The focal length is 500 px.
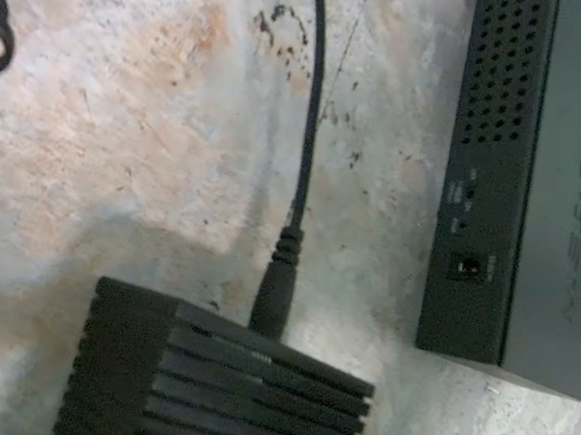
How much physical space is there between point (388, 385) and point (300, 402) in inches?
3.49

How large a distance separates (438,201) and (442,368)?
0.059 meters

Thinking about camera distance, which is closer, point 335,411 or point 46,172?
point 46,172

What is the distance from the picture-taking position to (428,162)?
208 millimetres

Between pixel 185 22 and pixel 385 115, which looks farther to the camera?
pixel 385 115

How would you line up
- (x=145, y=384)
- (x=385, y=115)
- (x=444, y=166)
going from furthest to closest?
(x=444, y=166) > (x=385, y=115) > (x=145, y=384)

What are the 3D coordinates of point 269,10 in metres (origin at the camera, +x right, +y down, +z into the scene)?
(-0.007, -0.052, 0.143)

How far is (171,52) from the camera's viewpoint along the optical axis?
0.384 ft

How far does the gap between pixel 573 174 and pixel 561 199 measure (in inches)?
0.57

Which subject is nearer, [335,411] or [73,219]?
[73,219]

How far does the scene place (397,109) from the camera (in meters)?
0.192

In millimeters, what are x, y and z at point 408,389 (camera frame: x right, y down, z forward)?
(38, 57, 201)

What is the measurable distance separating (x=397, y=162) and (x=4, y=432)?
0.149 metres

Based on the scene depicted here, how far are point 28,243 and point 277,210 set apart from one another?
2.91 inches

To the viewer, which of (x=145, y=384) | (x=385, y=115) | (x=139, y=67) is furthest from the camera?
(x=385, y=115)

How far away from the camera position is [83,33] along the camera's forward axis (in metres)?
0.099

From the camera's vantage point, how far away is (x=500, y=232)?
0.655ft

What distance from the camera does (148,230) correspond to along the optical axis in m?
0.113

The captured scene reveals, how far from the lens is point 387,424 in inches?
7.53

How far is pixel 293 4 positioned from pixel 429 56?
2.86 inches

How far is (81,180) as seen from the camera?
99 mm

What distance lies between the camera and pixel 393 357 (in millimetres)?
193

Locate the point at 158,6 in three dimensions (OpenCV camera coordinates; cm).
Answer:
(-3.0, -4.6, 11.4)
